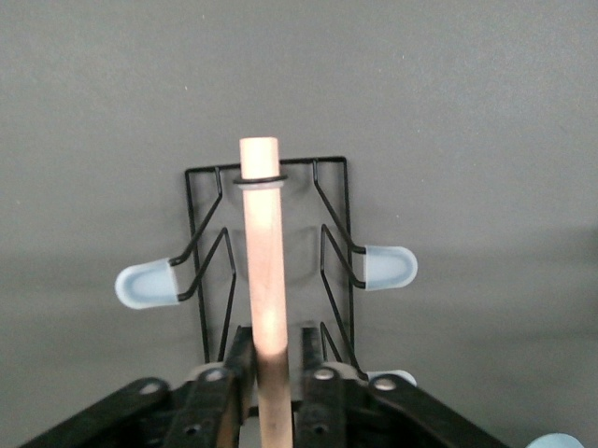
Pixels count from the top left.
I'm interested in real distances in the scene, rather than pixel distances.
How far is the spot at [355, 153] located from the spot at [75, 245]? Answer: 0.248 meters
how far away is the spot at [35, 268] from the spot at [61, 306] Answer: 0.039 meters
Compute the depth of the spot at [35, 268] in camera coordinates. Answer: 0.301 meters
Of the two, the spot at [355, 153] and the spot at [178, 428], which one is farther back? Answer: the spot at [355, 153]
Does the spot at [75, 245] sit beyond the 0.7 meters mark from the camera? (yes/no) Answer: no
What's the distance from my viewpoint to the spot at [61, 306]? Answer: 0.309 meters
Distance of the spot at [285, 109] relative to the spot at [178, 428]? Answer: 0.256 meters
